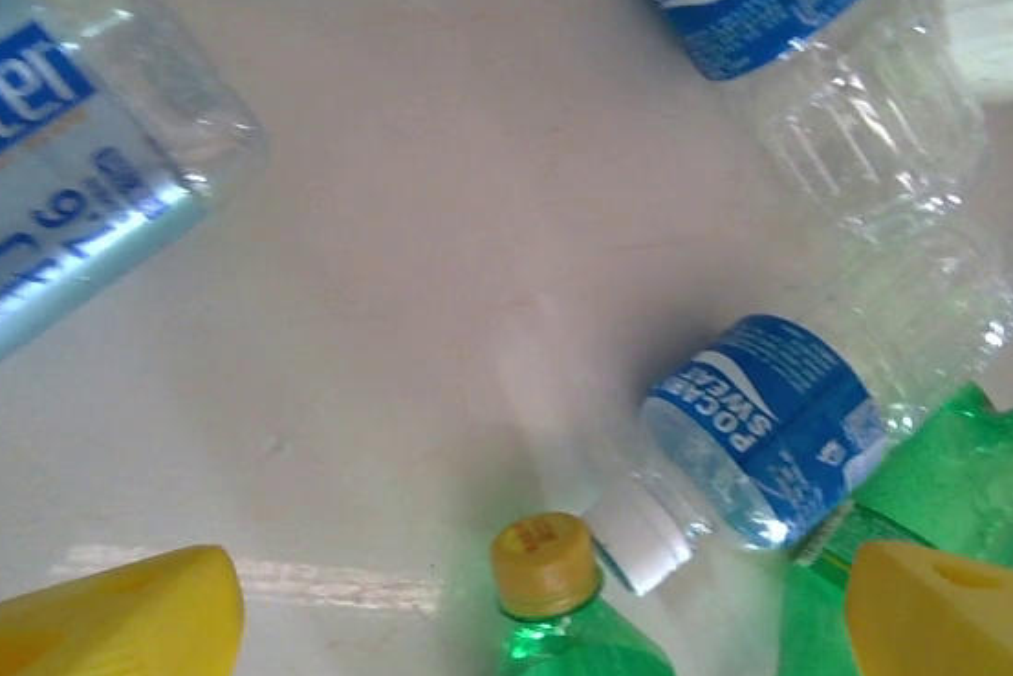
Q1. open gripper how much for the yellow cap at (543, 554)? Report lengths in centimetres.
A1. About 2.8 cm, judging by the image.

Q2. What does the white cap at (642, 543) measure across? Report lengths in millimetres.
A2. Probably around 29 mm.

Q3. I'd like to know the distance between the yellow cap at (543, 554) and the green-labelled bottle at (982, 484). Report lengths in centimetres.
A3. Roughly 16.6 cm.

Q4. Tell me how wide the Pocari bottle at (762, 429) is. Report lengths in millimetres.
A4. Probably around 59 mm.

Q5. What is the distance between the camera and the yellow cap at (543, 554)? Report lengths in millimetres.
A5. Its depth is about 199 mm.

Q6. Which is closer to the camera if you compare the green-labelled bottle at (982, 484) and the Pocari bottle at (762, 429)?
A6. The Pocari bottle sits closer.

